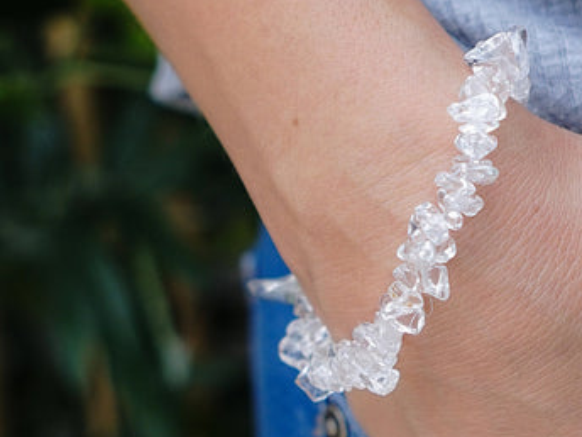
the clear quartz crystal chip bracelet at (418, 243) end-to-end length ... 74mm
